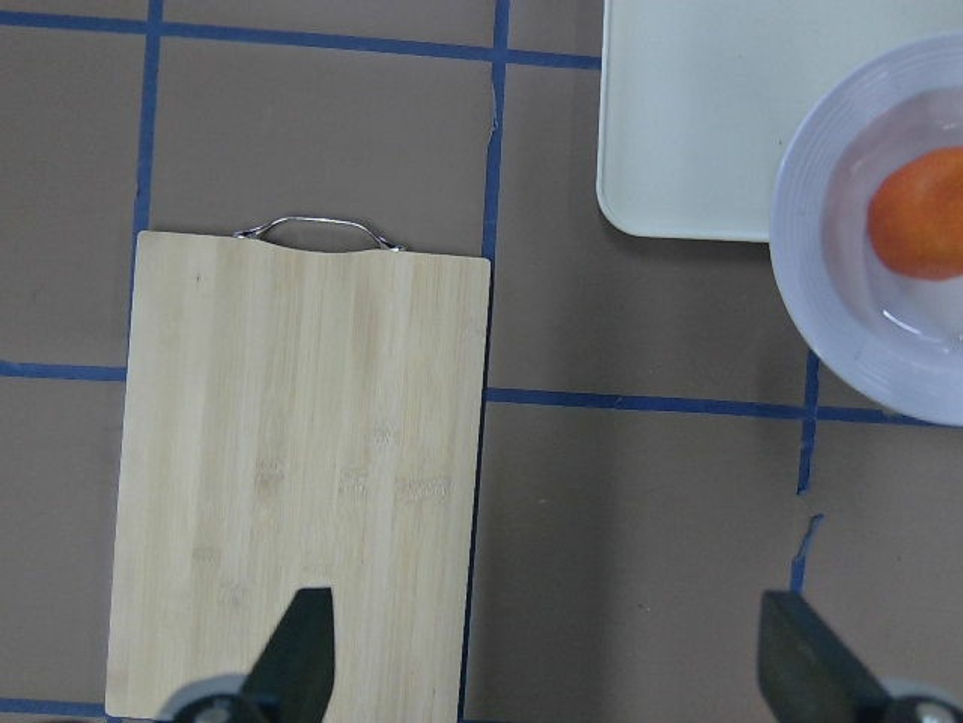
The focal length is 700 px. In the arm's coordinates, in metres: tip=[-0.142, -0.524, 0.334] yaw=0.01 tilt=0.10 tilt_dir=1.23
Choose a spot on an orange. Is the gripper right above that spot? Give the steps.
Orange: at (914, 219)
Going straight down, the gripper lands at: (487, 437)
Error right in the image ≈ 0.226 m
Error up in the image ≈ 0.130 m
Image right, in the arm's axes = (cos(yaw), sin(yaw)) = (cos(0.01), sin(0.01)) = (1.000, 0.010)
Image up, in the arm's axes = (-sin(yaw), cos(yaw)) = (-0.010, 1.000)
Move = error right × image right + error up × image up = 0.226 × (1.000, 0.010) + 0.130 × (-0.010, 1.000) = (0.225, 0.132) m
New position = tip + move = (-0.142, -0.524) + (0.225, 0.132) = (0.083, -0.392) m
Length of the move = √(0.225² + 0.132²) = 0.261 m
Lined up (within 0.02 m)? 0.261 ≥ 0.02, so no
